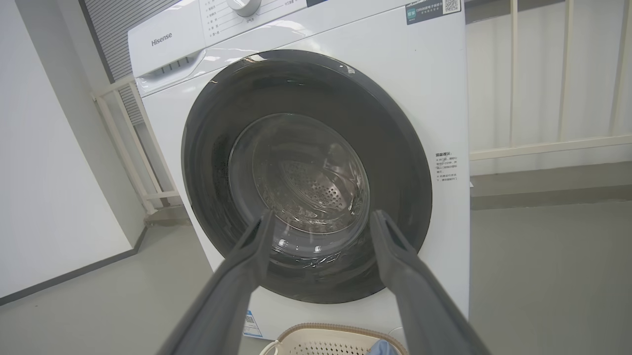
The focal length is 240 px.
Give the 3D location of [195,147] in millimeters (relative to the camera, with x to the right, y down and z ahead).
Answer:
(-231, -95, 474)

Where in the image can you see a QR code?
(451, 5)

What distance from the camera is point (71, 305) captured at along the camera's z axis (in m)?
1.143

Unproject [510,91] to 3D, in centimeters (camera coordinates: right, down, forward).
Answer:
(86.7, -46.1, 103.9)

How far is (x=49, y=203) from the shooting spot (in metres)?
1.274

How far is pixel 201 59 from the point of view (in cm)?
43.5

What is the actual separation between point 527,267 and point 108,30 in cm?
258.3

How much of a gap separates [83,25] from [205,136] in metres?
2.001

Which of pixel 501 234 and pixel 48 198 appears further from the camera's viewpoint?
pixel 48 198

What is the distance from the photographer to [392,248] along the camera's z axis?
0.083 m

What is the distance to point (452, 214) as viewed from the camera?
397 millimetres

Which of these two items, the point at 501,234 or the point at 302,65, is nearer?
the point at 302,65

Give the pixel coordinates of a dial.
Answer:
(244, 5)

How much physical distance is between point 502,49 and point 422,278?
146.1 cm

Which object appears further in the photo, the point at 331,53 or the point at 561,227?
the point at 561,227

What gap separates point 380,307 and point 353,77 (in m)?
0.454

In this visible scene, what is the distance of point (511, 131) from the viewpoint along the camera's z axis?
1094mm

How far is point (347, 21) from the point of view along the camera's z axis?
1.126 feet

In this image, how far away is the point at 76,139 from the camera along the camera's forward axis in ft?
4.049
